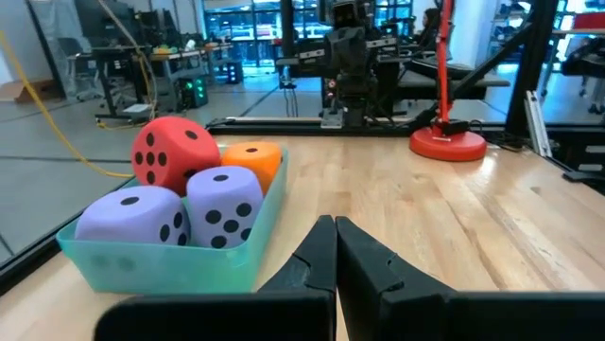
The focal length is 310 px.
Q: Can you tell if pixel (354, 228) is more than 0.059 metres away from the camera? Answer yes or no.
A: yes
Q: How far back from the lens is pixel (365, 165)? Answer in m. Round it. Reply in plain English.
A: The distance from the camera to pixel (365, 165) is 0.57 metres.
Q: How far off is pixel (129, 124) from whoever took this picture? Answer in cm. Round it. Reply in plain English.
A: The distance from the camera to pixel (129, 124) is 389 centimetres.
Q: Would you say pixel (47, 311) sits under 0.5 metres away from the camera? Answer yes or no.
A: yes
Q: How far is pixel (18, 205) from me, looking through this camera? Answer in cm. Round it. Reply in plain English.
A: Pixel (18, 205) is at a depth of 213 centimetres.
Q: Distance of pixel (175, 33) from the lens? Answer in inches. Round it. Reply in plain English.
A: In this image, the depth of pixel (175, 33) is roughly 174 inches.
